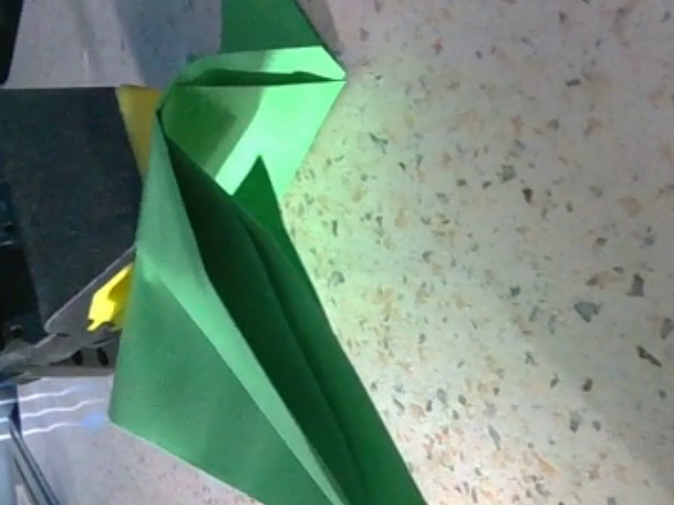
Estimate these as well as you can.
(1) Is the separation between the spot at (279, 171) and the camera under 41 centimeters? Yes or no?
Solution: yes
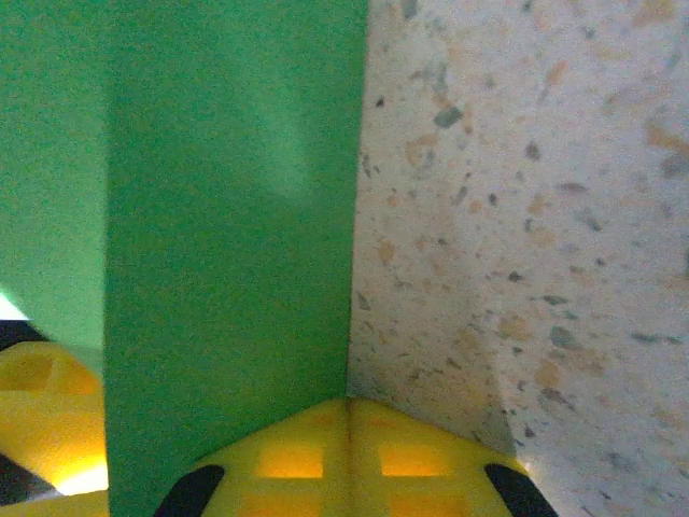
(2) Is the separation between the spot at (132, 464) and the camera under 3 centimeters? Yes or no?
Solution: no
